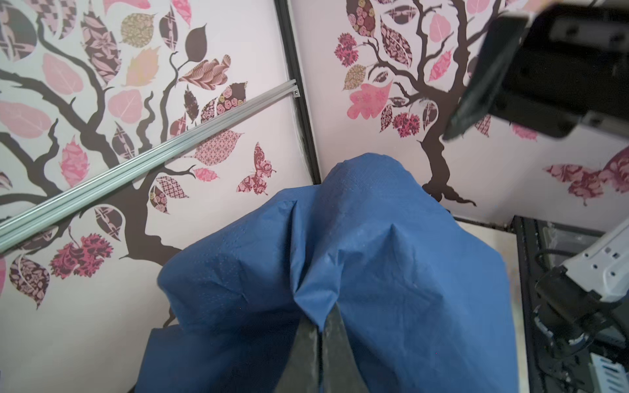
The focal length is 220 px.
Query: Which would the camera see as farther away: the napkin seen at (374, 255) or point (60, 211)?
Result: point (60, 211)
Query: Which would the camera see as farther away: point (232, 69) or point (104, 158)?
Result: point (232, 69)
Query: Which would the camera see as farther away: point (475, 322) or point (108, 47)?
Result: point (108, 47)
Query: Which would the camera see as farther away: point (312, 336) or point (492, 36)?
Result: point (492, 36)
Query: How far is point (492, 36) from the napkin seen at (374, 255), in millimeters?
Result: about 152 mm
